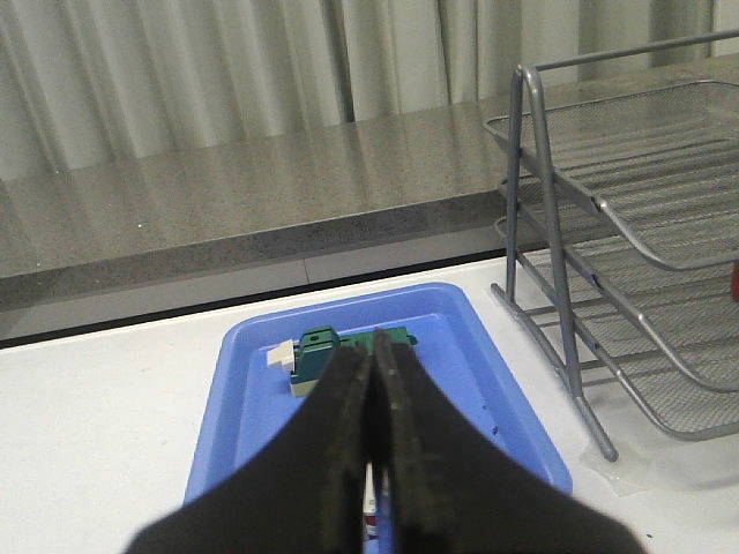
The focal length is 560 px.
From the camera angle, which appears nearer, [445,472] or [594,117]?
[445,472]

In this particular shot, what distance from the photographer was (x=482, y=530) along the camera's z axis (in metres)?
0.061

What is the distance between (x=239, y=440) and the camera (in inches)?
19.30

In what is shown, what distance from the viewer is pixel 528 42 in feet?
4.050

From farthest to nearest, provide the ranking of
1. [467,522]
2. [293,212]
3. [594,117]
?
[293,212] > [594,117] > [467,522]

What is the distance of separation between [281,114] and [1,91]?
55.5cm

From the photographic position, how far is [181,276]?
70.9 cm

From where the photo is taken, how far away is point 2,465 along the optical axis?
1.693 ft

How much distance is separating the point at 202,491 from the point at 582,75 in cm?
119.0

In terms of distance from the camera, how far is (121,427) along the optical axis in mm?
539

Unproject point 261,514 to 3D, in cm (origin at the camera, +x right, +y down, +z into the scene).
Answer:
(-1.2, 3.0, 6.4)

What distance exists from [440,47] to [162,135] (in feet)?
2.049

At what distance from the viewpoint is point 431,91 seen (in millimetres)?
1224

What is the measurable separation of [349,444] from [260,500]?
18 millimetres

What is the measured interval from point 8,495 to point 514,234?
50.6cm

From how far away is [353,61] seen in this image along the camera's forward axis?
1.187 meters

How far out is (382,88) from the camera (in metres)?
1.237

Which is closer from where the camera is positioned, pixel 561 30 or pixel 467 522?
pixel 467 522

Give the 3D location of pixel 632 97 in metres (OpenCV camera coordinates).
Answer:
(0.290, -0.170, 0.632)

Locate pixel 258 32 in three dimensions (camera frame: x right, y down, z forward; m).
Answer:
(-0.224, -0.436, 1.137)

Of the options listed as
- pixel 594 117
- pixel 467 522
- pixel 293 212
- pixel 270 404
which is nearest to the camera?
pixel 467 522

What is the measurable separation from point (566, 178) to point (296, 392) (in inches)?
12.06
